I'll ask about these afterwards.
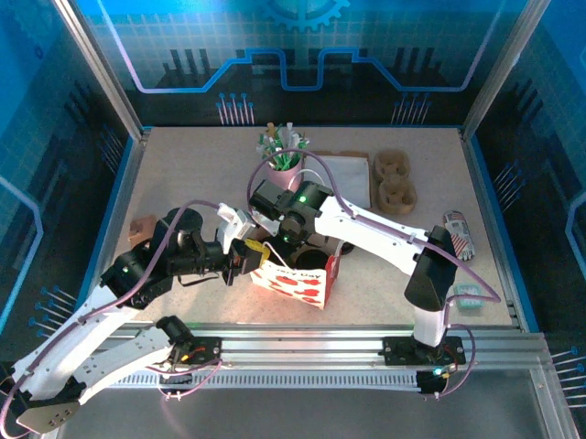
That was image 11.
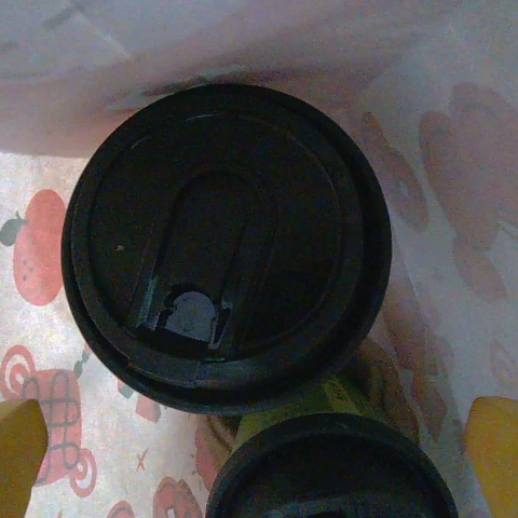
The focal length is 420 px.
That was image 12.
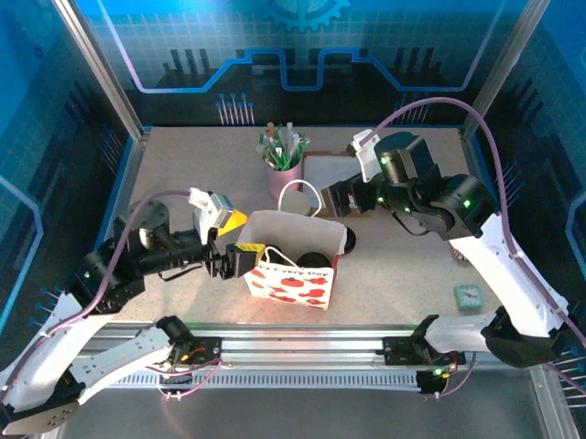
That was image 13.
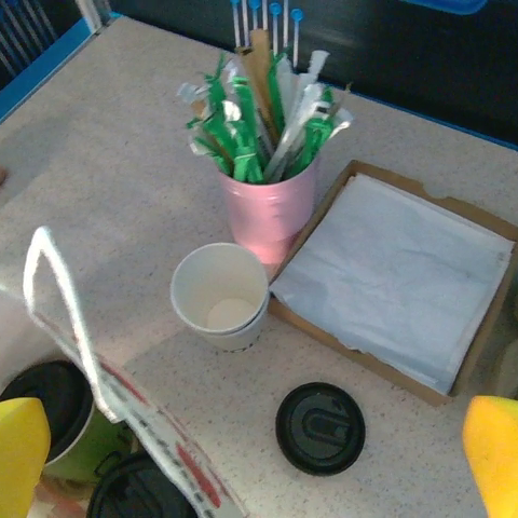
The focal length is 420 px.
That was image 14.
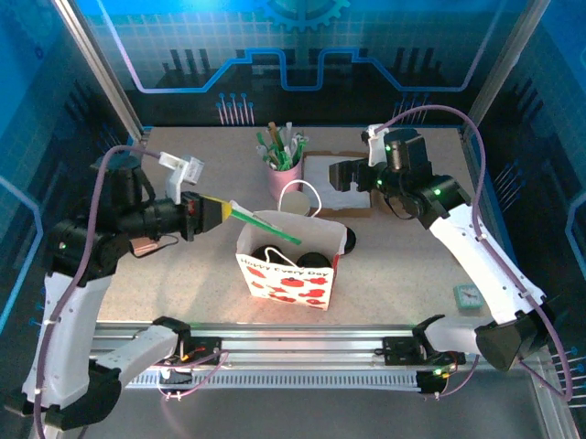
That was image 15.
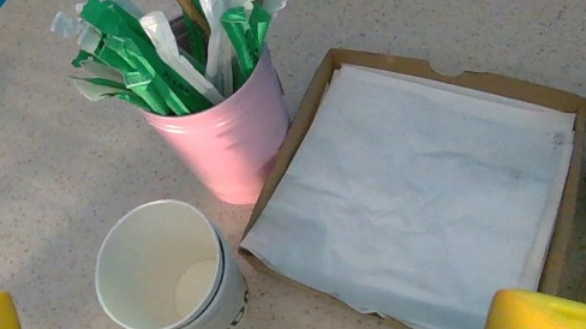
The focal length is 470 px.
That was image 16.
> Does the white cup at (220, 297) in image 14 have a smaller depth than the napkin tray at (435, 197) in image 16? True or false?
false
